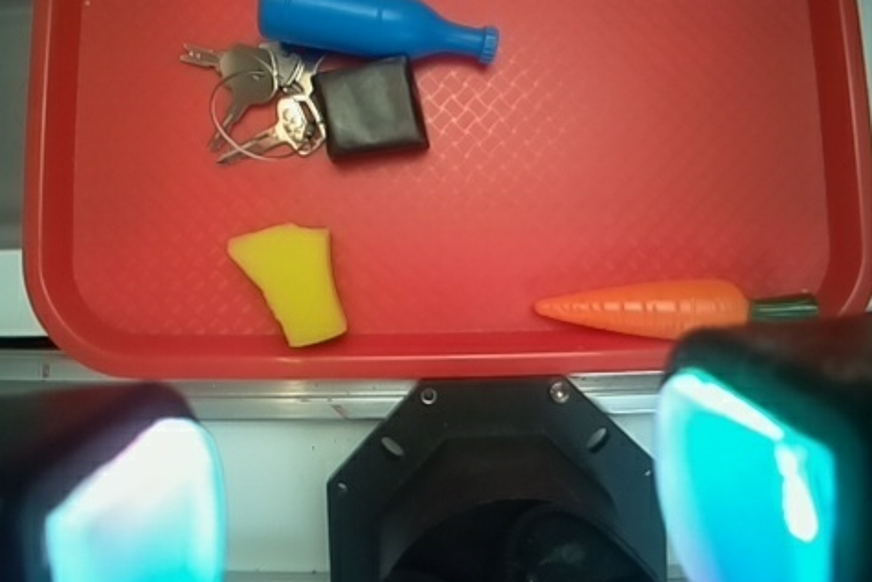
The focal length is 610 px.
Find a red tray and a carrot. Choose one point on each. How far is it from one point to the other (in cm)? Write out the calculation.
Red tray: at (658, 125), depth ≈ 30.6 cm
Carrot: at (650, 305), depth ≈ 27.9 cm
Difference across the image ≈ 8.8 cm
Depth difference = 30.6 - 27.9 = 2.7 cm
Straight-line distance = sqrt(difference across the image^2 + depth difference^2) = sqrt(8.8^2 + 2.7^2) = 9.2 cm
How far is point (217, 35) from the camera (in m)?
0.308
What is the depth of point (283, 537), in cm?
29.3
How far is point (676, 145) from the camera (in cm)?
30.5
